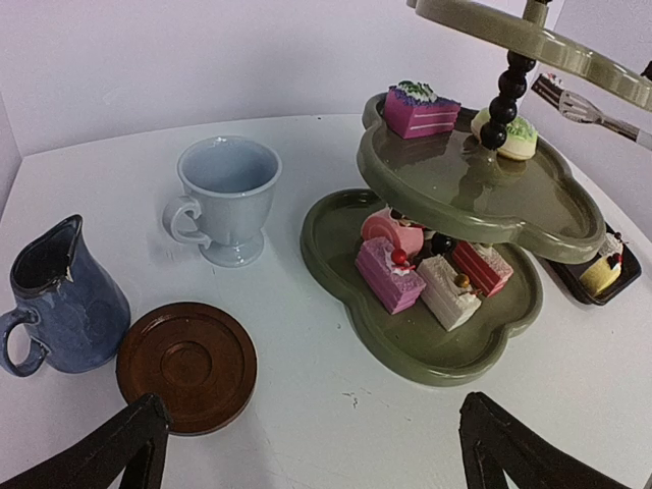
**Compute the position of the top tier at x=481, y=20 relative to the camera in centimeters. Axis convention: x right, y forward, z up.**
(8.3, 13.6, 10.9)

